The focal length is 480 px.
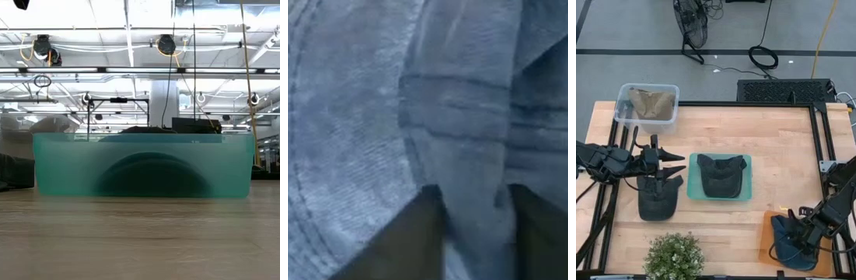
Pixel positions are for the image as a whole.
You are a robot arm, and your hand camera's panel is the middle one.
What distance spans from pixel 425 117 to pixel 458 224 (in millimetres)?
21

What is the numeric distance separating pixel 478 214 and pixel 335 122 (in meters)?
0.042

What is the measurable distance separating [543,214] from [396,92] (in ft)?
0.129

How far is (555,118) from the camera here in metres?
0.101

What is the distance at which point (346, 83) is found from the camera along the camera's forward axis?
0.109 meters

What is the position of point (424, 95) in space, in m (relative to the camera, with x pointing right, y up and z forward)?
(-0.001, 0.009, 0.091)

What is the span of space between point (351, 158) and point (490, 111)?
0.132 feet

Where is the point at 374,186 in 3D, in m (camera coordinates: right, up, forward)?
(-0.012, -0.011, 0.111)

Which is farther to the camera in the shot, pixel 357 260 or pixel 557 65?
pixel 557 65

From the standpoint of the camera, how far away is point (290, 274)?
129 millimetres

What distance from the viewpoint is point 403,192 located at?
0.108m

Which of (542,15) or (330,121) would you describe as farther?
(330,121)

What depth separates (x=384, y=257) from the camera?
0.233ft

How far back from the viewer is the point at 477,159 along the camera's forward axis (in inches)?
3.44

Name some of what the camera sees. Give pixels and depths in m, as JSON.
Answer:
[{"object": "brim", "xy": [312, 120], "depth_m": 0.114}]

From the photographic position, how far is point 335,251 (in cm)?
12.2

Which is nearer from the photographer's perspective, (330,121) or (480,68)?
(480,68)

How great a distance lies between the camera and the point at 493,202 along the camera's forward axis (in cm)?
8.8
